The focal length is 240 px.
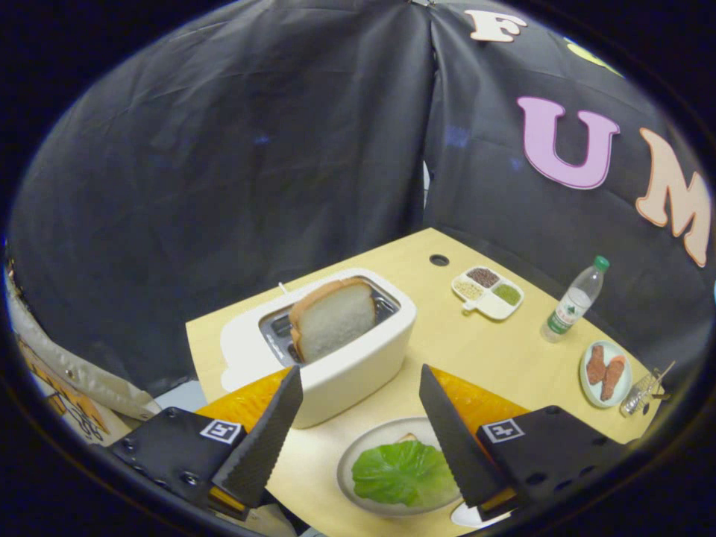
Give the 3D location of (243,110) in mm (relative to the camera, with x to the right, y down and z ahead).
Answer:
(-297, -463, 441)

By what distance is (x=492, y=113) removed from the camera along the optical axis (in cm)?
47.8

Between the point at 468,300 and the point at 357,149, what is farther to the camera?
the point at 357,149

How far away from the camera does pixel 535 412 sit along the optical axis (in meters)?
0.059

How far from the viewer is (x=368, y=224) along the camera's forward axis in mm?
837

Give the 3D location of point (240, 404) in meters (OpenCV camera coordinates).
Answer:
(-0.054, 0.069, 0.085)

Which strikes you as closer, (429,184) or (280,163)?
(280,163)

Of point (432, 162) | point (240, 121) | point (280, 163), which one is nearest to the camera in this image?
point (240, 121)

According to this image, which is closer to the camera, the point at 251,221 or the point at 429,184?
the point at 251,221

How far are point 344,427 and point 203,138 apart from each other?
0.750m

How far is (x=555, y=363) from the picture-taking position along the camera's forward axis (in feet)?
1.107

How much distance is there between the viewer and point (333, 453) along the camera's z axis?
0.235 meters

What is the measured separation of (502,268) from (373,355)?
0.554 m

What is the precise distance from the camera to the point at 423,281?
556 millimetres

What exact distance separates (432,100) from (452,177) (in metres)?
0.326

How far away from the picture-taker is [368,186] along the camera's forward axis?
0.754 m

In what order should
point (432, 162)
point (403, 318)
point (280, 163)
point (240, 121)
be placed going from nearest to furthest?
point (403, 318) → point (240, 121) → point (280, 163) → point (432, 162)

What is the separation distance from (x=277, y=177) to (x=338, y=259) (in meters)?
0.391

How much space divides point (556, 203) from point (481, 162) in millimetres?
266

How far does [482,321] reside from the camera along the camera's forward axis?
45.0 centimetres

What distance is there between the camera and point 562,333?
355 millimetres

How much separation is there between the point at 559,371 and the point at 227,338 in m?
0.567

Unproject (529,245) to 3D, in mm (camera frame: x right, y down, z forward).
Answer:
(505, -86, 595)
